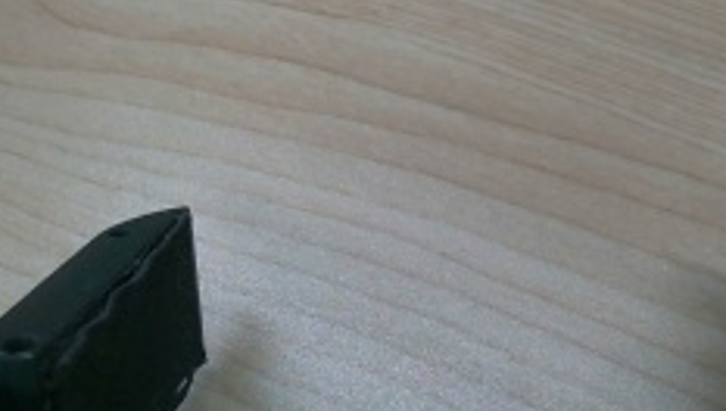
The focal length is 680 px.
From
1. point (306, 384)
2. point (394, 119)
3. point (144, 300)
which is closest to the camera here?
point (144, 300)

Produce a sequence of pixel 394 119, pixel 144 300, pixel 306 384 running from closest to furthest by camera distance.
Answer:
pixel 144 300 < pixel 306 384 < pixel 394 119

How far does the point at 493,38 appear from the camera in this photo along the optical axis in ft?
0.430

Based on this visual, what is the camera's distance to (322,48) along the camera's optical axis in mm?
135

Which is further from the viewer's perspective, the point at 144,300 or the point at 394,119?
the point at 394,119

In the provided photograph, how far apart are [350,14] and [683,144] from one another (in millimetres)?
69

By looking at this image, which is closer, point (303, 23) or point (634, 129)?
point (634, 129)

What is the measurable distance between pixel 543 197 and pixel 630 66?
0.110ft

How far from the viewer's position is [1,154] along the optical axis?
130mm

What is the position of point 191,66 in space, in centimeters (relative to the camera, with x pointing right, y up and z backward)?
(-3.4, 2.7, -13.6)

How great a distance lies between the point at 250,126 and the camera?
0.127 meters

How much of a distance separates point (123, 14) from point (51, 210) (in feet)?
0.153

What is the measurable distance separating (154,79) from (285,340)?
2.41 inches

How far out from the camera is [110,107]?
133mm

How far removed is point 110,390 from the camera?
70 millimetres

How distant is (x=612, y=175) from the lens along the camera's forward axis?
0.374 ft

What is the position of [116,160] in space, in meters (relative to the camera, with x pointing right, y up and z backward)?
(-0.045, 0.008, -0.127)

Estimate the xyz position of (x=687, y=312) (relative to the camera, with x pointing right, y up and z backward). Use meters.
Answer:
(0.050, -0.017, -0.101)

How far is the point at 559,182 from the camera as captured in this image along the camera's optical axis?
0.115m

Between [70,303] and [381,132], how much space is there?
2.67 inches

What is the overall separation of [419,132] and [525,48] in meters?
0.028

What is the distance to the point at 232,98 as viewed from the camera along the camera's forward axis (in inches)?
5.16
